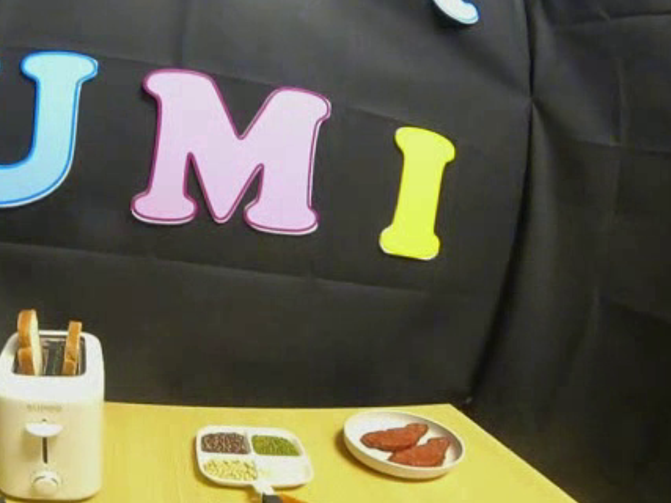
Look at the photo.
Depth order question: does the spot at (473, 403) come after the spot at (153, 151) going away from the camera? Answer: Yes.
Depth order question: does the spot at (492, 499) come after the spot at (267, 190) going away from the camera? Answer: No.
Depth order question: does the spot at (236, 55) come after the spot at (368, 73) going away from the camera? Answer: No.
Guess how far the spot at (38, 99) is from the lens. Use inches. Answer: 28.0
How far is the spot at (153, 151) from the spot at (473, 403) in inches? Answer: 41.0
